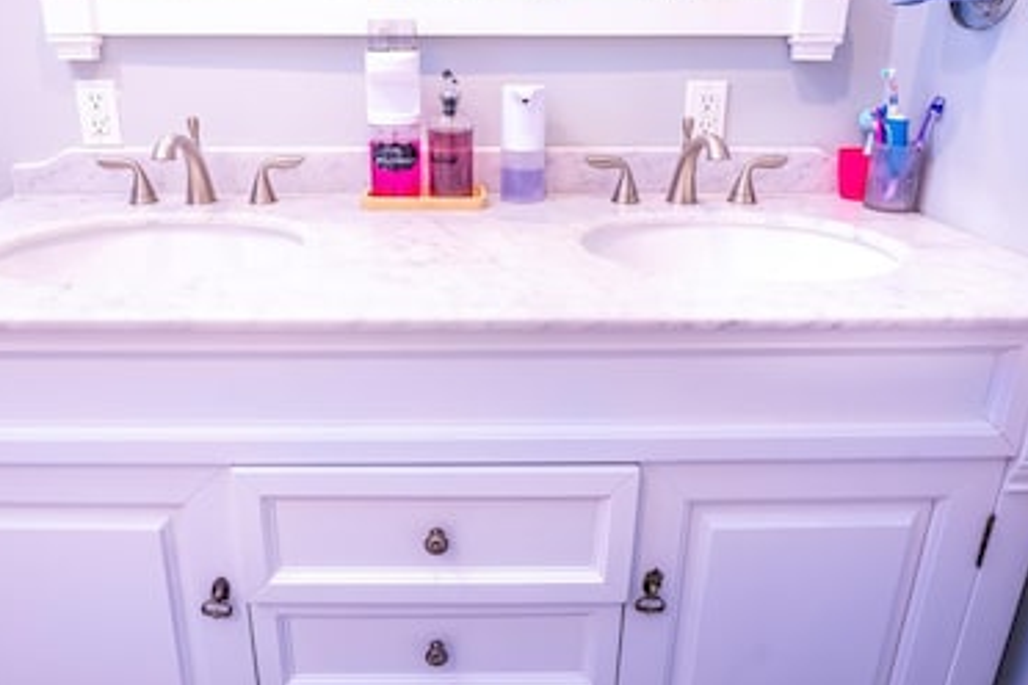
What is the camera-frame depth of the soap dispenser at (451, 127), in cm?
114.7
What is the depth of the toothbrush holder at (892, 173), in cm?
112.0
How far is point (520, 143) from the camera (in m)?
1.15
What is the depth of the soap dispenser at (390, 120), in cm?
113.8
